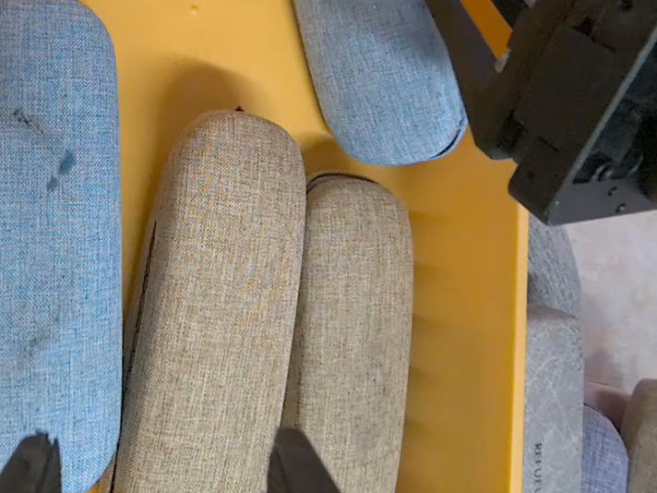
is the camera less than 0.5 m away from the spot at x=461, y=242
yes

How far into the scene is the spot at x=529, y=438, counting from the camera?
31.4 cm

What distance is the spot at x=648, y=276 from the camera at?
51.6 cm

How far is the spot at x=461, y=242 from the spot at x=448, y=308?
2.7 cm

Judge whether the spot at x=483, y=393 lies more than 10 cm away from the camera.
yes

